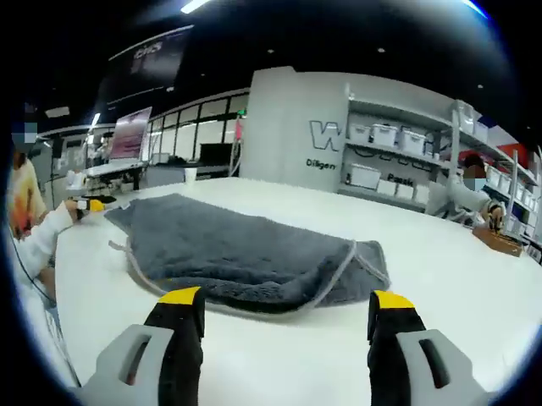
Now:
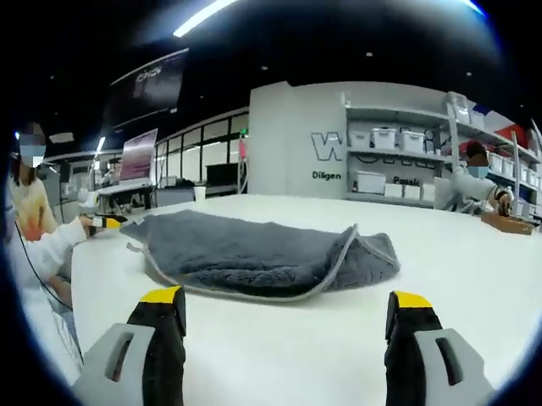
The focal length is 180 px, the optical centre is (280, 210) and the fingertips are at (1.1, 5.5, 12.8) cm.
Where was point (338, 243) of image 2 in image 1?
[333, 261]
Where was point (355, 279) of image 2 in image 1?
[345, 296]
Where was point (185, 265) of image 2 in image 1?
[168, 268]
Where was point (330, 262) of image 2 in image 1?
[321, 278]
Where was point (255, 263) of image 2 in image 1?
[242, 271]
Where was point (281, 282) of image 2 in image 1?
[269, 299]
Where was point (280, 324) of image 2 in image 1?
[267, 343]
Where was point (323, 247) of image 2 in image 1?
[314, 252]
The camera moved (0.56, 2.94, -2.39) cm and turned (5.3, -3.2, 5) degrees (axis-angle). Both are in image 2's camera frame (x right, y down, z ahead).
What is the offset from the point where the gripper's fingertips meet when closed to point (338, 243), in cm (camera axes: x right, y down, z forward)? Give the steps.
In image 1: (333, 261)
Lens distortion: small
With the camera's turn undone = (333, 261) rotated by (-5.3, 3.2, -5) degrees = (351, 275)
Parallax in y = 275 - 243 = 32 px
Pixels from centre = 275 - 210 = 65 px
Depth = (focal length · move down - pixels from centre · move ahead) / parallax = (180 · 2.94 - 65 · (-2.39)) / 32 = (529.2 - (-155.35)) / 32 = 684.55 / 32 = 21.4 cm
Right of the camera ≈ 7.3 cm
Down from the camera ≈ 4.1 cm
From the fingertips = (right, down, depth) - fingertips = (7.3, 4.1, 21.4) - (1.1, 5.5, 12.8) = (6.2, -1.4, 8.6) cm
If I closed now, would that point be between the fingertips? no
